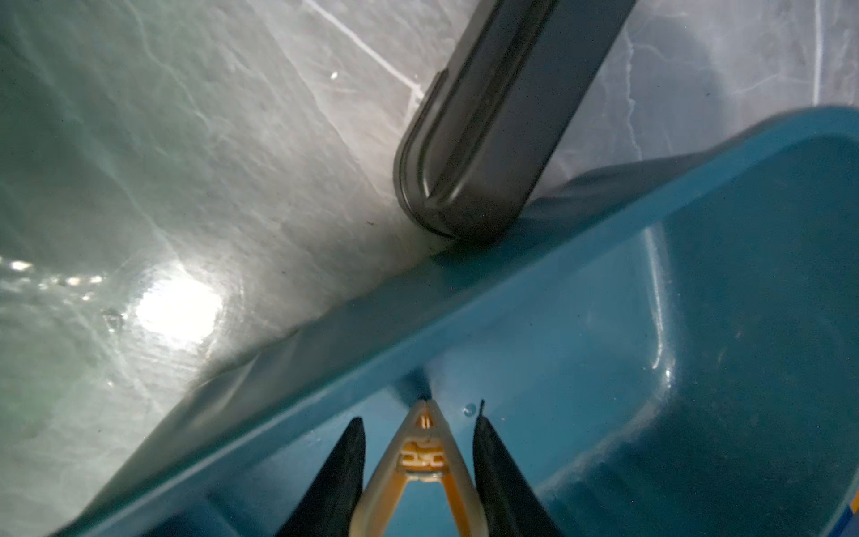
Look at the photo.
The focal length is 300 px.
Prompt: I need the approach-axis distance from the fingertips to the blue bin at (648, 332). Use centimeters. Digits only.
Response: 6.1

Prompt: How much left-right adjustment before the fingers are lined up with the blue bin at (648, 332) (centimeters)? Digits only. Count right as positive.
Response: 11.6

